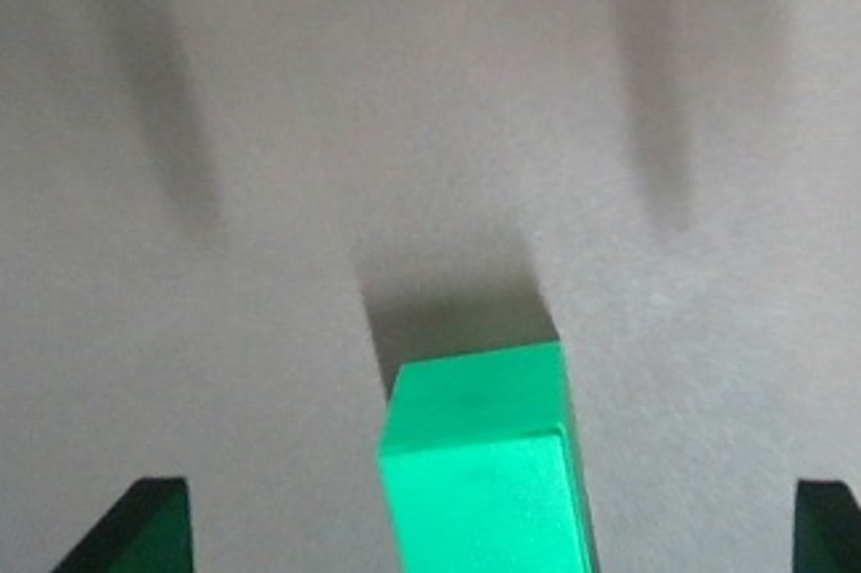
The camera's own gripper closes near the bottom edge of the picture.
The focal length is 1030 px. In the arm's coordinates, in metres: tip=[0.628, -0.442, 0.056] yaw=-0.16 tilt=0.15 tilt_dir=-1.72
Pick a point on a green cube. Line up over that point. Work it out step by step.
Green cube: at (479, 479)
Spot straight below the gripper: (495, 546)
Error right in the picture ~ -0.002 m
Error up in the picture ~ 0.014 m
Picture right, in the arm's axes = (cos(yaw), sin(yaw)) = (cos(-0.16), sin(-0.16)) = (0.987, -0.159)
Picture up, in the arm's axes = (-sin(yaw), cos(yaw)) = (0.159, 0.987)
Move = error right * picture right + error up * picture up = -0.002 * (0.987, -0.159) + 0.014 * (0.159, 0.987) = (0.000, 0.014) m
Goal = tip + move = (0.628, -0.442) + (0.000, 0.014) = (0.628, -0.428) m
Length of the move = sqrt(0.000**2 + 0.014**2) = 0.014 m
Lined up before the move (within 0.02 m)? 0.014 < 0.02, so yes
